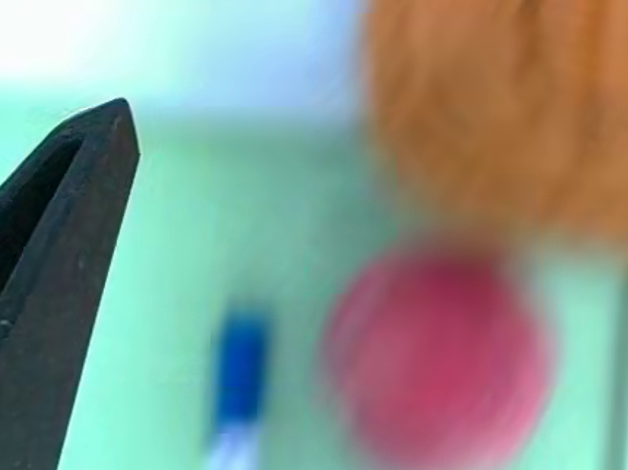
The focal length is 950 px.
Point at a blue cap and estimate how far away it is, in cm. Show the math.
Location: (244, 327)
Opposite edges: (237, 422), (244, 313)
Size in pixels = √((244 − 237)² + (422 − 313)²) = 109 px
True size ≈ 3.6 cm
Depth = focal length × true size ÷ size in pixels = 950 × 3.6 ÷ 109 = 31.4 cm
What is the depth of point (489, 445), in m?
0.258
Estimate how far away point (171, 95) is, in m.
0.342
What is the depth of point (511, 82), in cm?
30.7
